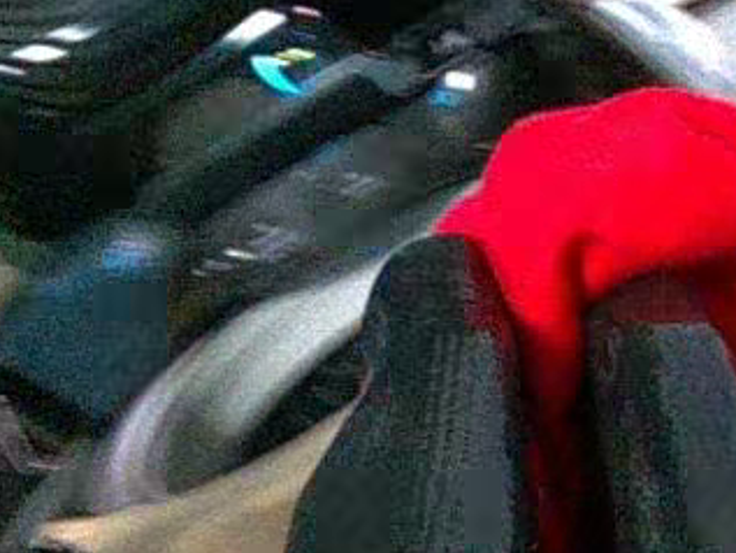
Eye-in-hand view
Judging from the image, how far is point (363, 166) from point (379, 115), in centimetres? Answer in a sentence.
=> Between point (363, 166) and point (379, 115), the distance is 4.6 centimetres.
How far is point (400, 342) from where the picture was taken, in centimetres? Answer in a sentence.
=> Point (400, 342) sits 7.4 centimetres from the camera.
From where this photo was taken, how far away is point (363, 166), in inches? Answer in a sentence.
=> In this image, the depth of point (363, 166) is roughly 30.0 inches.
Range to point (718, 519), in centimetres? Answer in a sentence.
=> From the lens, point (718, 519) is about 5.9 centimetres away.
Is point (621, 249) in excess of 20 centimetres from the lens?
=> no
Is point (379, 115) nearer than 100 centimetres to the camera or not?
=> yes
